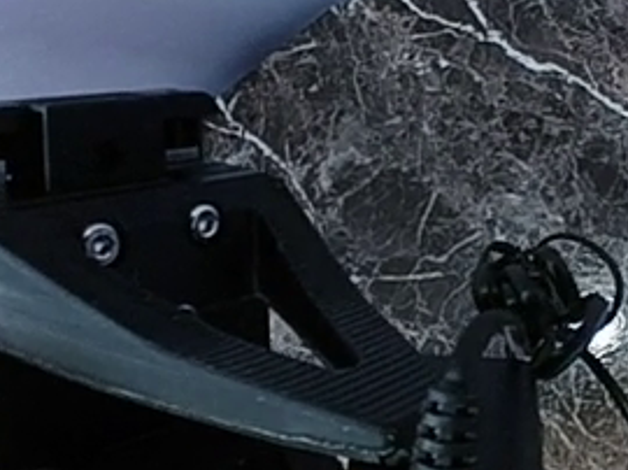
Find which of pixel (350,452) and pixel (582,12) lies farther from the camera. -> Pixel (582,12)
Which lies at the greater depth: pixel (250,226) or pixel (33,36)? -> Pixel (33,36)
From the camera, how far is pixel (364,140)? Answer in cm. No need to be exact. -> 55 cm
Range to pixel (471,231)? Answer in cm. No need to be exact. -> 48 cm
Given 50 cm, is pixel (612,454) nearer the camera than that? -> Yes
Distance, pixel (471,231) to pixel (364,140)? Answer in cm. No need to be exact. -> 11 cm
